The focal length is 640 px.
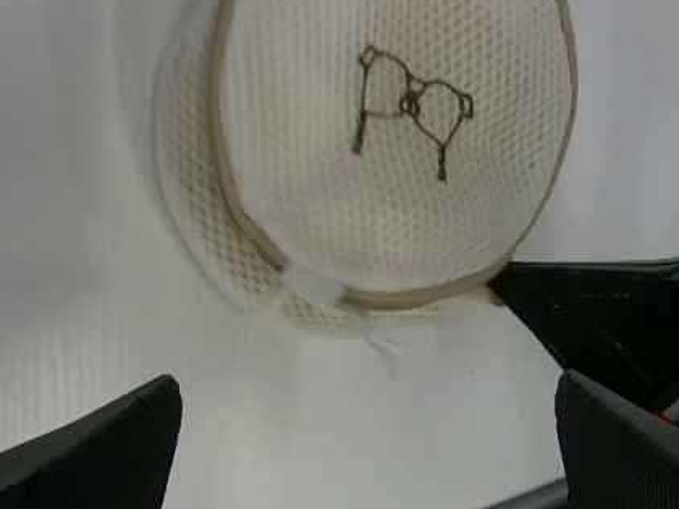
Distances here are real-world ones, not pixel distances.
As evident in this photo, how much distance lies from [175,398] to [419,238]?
0.136 metres

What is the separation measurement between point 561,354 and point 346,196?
11.2cm

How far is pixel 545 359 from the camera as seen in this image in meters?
0.436

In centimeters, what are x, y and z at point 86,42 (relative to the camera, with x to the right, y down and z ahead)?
(-8.6, -7.2, 22.5)

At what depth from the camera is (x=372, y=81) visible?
0.237 m

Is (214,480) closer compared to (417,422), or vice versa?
(214,480)

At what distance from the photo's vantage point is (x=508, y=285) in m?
0.274

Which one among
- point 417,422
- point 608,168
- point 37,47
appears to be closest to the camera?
point 37,47

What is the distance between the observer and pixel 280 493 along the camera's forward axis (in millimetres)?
289

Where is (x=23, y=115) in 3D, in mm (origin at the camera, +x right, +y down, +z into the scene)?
(-102, -45, 213)

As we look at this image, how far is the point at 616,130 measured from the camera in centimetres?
48.2

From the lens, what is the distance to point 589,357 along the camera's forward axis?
0.252 meters

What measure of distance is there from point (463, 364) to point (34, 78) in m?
0.266

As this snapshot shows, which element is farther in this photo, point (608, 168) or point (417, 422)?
point (608, 168)

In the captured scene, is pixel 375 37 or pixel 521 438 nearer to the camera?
pixel 375 37

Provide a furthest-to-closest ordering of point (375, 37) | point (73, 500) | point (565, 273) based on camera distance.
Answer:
1. point (565, 273)
2. point (375, 37)
3. point (73, 500)

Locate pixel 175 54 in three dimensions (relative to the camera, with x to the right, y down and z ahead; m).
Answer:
(-0.061, -0.075, 0.246)

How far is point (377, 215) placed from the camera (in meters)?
0.243

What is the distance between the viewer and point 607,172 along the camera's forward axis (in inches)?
18.77

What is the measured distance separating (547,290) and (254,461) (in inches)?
5.83

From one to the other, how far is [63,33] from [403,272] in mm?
145

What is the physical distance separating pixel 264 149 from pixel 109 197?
60mm

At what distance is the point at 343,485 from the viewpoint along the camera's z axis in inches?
12.40
